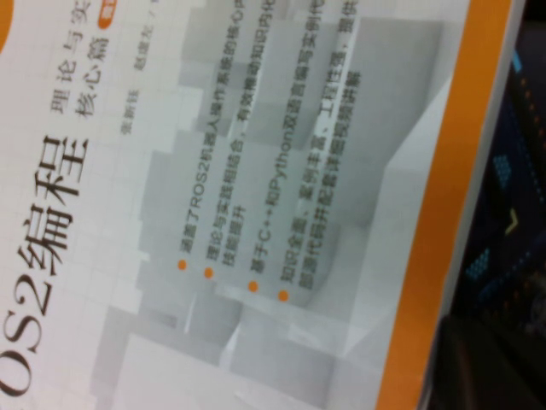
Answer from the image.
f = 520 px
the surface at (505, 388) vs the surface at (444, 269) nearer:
The surface at (505, 388)
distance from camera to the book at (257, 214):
0.133 metres
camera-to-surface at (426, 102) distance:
0.119 metres
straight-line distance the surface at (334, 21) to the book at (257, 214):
0.052 metres
